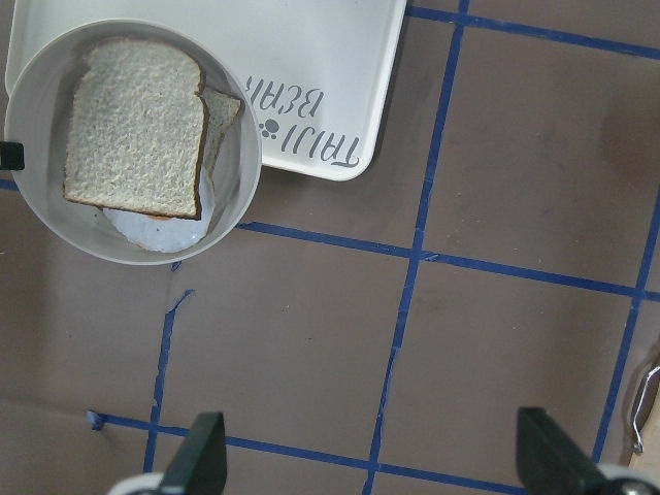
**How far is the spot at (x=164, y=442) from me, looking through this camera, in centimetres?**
roughly 52.1 centimetres

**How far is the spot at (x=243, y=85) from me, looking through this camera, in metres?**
roughly 0.483 metres

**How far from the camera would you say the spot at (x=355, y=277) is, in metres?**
roughly 0.502 metres

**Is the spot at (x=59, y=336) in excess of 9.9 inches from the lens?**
yes

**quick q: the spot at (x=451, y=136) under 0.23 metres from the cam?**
no

